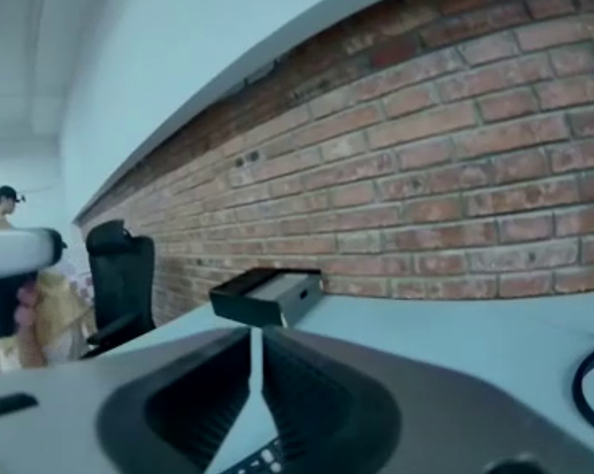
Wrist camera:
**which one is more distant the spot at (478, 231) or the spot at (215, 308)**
Farther: the spot at (215, 308)

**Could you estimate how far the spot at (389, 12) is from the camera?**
The spot at (389, 12) sits about 39.7 centimeters away.

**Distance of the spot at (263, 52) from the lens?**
Somewhere near 48.5 centimeters.

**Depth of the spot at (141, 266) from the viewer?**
About 100.0 centimeters.

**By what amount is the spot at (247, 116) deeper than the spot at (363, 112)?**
About 17.5 centimeters further away.

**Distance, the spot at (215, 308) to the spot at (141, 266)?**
roughly 61.9 centimeters

